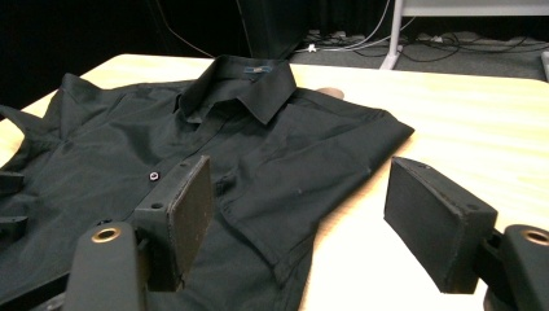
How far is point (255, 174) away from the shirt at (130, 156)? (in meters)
0.178

